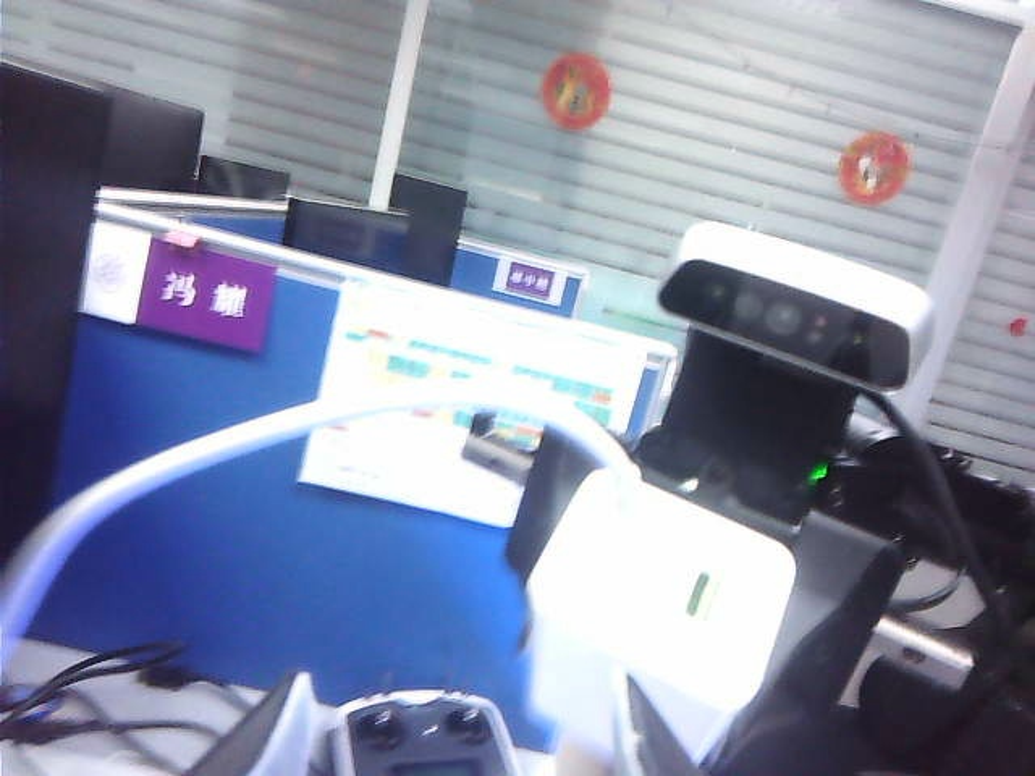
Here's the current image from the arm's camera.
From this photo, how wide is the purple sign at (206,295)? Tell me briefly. That'd be about 4.2 inches.
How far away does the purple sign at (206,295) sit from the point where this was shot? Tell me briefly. 25.0 inches.
